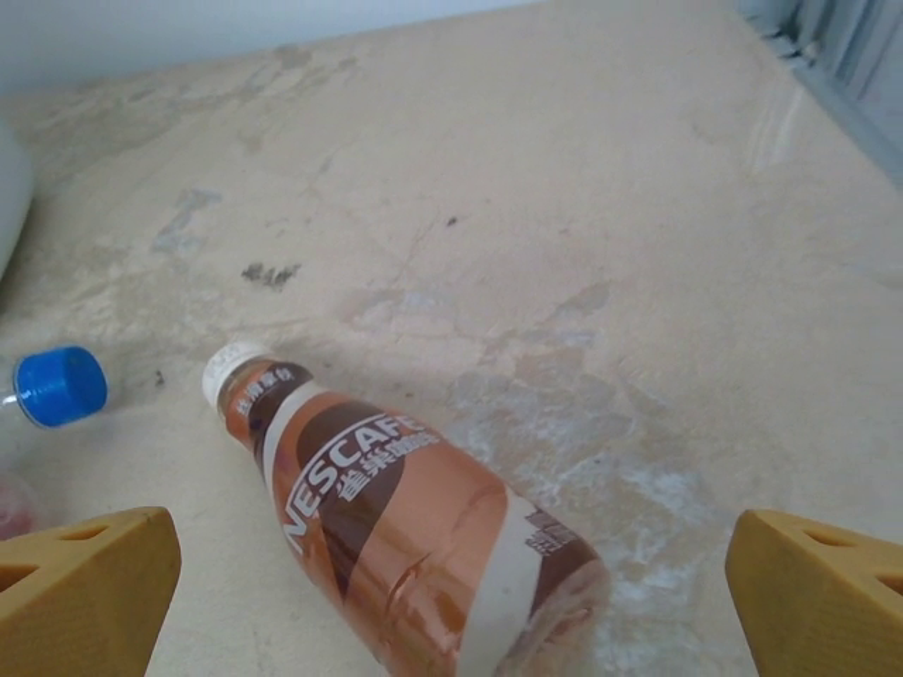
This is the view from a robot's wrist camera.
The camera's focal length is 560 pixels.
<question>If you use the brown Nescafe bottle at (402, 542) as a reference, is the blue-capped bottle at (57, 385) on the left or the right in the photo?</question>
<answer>left</answer>
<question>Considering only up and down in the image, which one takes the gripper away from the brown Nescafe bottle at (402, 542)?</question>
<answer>up</answer>
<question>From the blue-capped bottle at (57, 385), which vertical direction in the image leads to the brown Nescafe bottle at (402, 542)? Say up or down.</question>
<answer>down</answer>
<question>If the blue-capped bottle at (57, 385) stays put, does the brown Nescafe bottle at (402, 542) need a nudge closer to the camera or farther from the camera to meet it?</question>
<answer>farther</answer>
